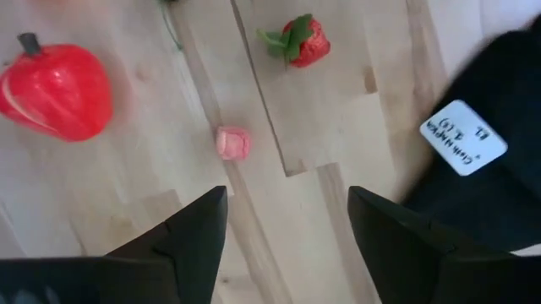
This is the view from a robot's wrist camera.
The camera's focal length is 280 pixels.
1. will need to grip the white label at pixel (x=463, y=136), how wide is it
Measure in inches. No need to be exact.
around 2 inches
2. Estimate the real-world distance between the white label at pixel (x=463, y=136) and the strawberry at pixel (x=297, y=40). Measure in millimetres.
around 142 millimetres
